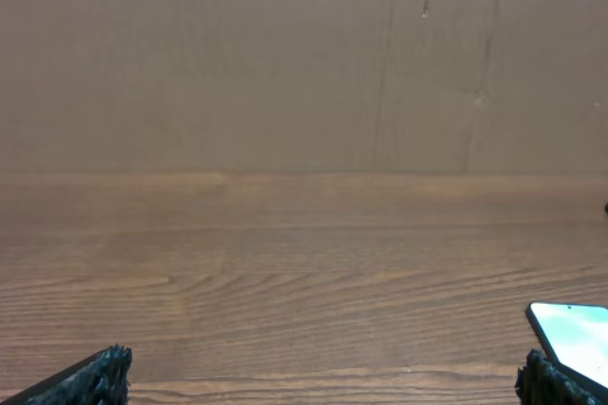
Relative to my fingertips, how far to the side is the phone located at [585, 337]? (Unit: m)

0.208m right, roughly.

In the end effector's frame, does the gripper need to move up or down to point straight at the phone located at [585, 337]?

Move down.

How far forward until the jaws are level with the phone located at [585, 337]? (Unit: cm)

19.1cm or so.

